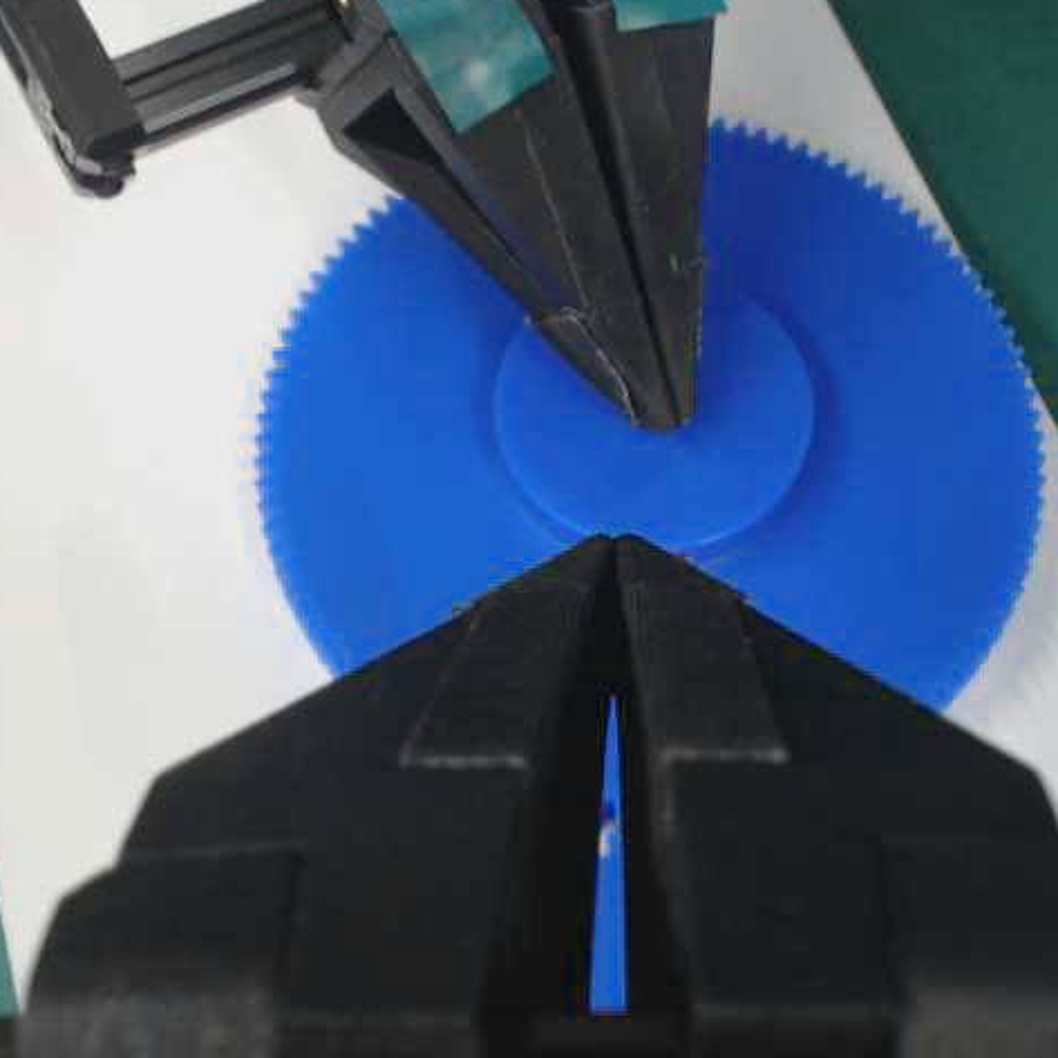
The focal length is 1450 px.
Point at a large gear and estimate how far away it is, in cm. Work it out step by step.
Pixel: (875, 477)
Edges: (270, 380), (1038, 426)
Apparent size = √((1038 - 270)² + (426 - 380)²) = 769 px
Actual size ≈ 15.5 cm
Depth = focal length · actual size / apparent size = 1450 · 15.5 / 769 = 29.2 cm
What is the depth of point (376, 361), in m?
0.297
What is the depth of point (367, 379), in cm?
29.5
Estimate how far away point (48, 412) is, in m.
0.313
